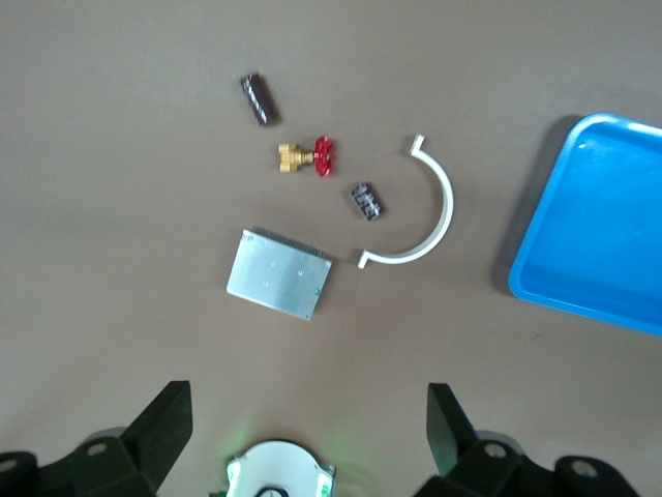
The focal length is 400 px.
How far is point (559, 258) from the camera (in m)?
0.582
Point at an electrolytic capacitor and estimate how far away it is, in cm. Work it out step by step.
Location: (258, 98)
Endpoints: (248, 75), (271, 123)
Apparent size = √((271 - 248)² + (123 - 75)²) = 53 px
Real size ≈ 6.5 cm
Distance from the camera = focal length × real size / apparent size = 400 × 6.5 / 53 = 49.1 cm
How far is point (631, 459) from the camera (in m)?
0.690
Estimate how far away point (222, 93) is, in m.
0.536
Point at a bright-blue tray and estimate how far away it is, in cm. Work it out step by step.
Location: (604, 223)
Endpoints: (574, 313), (626, 118)
Apparent size = √((626 - 574)² + (313 - 118)²) = 202 px
Real size ≈ 26.7 cm
Distance from the camera = focal length × real size / apparent size = 400 × 26.7 / 202 = 52.9 cm
